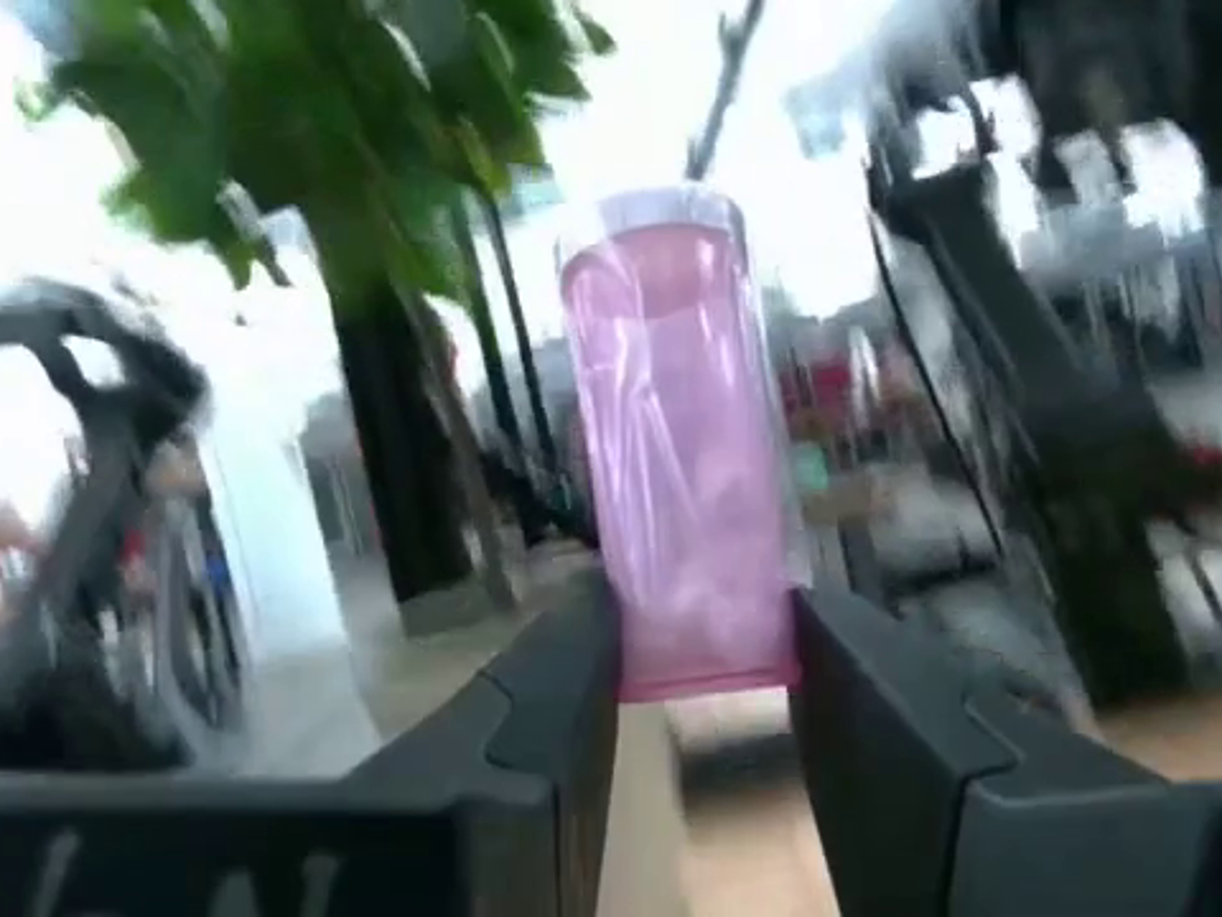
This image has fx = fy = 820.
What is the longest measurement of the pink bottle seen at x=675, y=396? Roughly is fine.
about 7 cm

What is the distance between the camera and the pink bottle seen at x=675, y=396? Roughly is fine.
about 11 cm

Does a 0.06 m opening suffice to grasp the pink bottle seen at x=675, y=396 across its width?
yes

